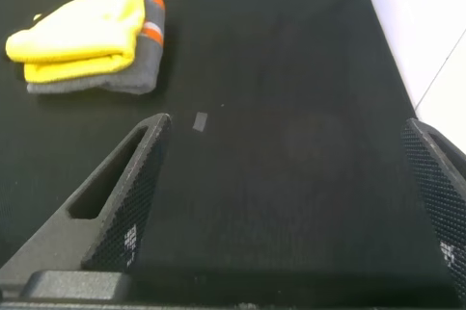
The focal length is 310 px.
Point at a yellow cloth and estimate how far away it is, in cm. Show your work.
Location: (78, 44)
Edge pixels: (24, 72), (144, 10)
Size in the image = √((144 - 24)² + (72 - 10)²) = 135 px
Real size ≈ 17.0 cm
Distance from the camera = focal length × real size / size in the image = 310 × 17.0 / 135 = 39.0 cm
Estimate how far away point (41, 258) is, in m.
0.066
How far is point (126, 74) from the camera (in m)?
0.393
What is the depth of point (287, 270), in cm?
28.7
